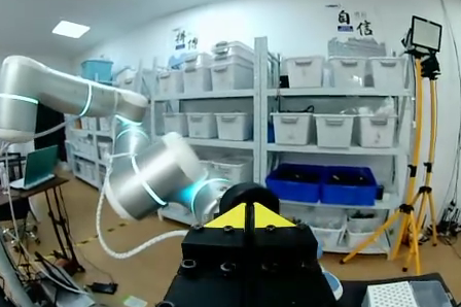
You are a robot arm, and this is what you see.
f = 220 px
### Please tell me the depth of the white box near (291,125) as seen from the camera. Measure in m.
1.534 m

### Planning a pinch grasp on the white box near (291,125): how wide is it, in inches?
10.0 in

